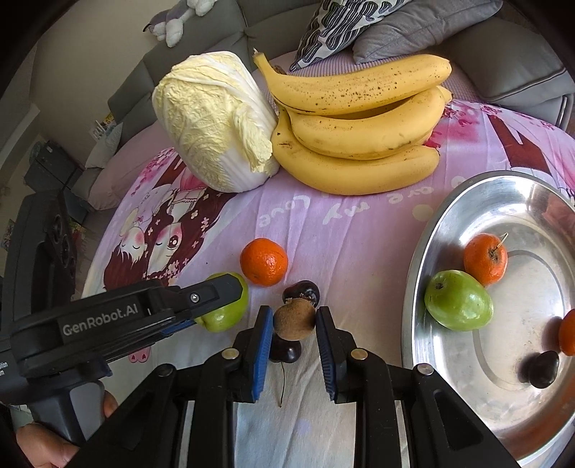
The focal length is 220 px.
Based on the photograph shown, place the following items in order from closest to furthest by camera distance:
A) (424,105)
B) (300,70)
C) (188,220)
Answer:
(424,105) → (188,220) → (300,70)

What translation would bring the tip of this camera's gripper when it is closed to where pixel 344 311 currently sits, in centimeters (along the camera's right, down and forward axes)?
(3.8, 0.6, 2.6)

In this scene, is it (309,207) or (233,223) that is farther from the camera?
(233,223)

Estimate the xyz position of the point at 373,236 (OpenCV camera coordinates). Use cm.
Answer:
(6.7, -1.4, 17.0)

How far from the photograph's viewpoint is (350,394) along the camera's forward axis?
65mm

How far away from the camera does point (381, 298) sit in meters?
0.15

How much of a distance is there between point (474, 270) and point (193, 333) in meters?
0.25

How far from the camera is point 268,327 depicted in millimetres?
101

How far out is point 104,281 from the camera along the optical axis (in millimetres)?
314

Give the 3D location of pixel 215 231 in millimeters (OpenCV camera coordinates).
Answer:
(-88, -26, 243)

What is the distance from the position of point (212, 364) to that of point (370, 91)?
0.20 metres

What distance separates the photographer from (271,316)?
113mm

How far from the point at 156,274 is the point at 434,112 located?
369 millimetres

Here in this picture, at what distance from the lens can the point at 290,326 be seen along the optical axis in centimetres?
11.6

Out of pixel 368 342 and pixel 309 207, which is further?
pixel 309 207

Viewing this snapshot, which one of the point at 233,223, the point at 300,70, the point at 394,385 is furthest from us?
the point at 300,70

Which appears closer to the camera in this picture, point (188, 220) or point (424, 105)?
point (424, 105)

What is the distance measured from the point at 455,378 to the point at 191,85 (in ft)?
0.93

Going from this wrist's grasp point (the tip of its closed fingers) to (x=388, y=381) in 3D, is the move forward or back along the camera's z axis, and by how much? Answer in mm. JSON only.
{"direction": "back", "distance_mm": 69}

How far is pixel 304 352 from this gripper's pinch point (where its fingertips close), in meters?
0.04

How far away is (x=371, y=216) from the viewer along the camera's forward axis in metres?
0.18

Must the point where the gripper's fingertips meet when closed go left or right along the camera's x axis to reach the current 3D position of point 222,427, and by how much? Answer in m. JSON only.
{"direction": "left", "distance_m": 0.020}

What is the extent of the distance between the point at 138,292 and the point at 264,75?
0.638ft

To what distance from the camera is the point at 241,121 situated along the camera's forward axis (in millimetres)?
143

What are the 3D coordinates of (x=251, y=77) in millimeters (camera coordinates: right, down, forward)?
(-36, -155, 146)

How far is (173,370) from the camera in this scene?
64mm

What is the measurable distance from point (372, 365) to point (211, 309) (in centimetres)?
9.0
